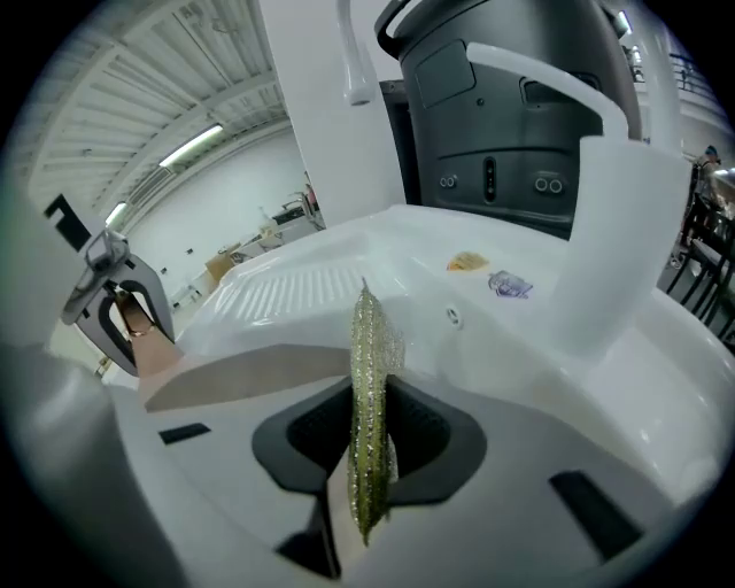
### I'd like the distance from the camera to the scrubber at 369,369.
8.7 cm

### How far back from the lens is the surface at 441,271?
18.4 cm

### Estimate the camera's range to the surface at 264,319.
23.4 cm

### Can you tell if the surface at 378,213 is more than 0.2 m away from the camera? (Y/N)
Y

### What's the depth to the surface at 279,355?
19.1 cm

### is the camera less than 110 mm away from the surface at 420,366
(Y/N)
N

